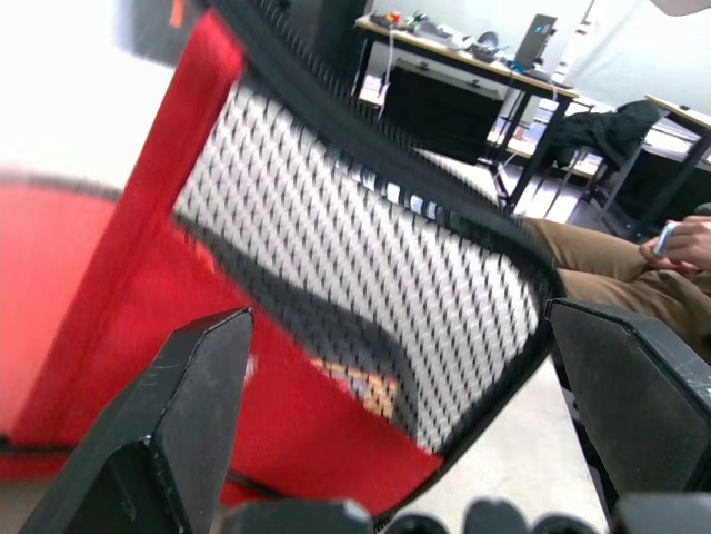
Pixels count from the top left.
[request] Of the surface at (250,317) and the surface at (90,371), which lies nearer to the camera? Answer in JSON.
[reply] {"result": "surface at (250,317)"}
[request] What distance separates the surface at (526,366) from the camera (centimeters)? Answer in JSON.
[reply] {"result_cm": 15.7}
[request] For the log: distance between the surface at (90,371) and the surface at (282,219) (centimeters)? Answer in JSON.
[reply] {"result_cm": 7.5}
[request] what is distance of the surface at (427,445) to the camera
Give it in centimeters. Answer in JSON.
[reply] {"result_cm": 17.4}
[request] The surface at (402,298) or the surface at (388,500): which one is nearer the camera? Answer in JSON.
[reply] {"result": "surface at (402,298)"}
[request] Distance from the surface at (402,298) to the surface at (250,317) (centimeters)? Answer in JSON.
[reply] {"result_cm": 5.8}
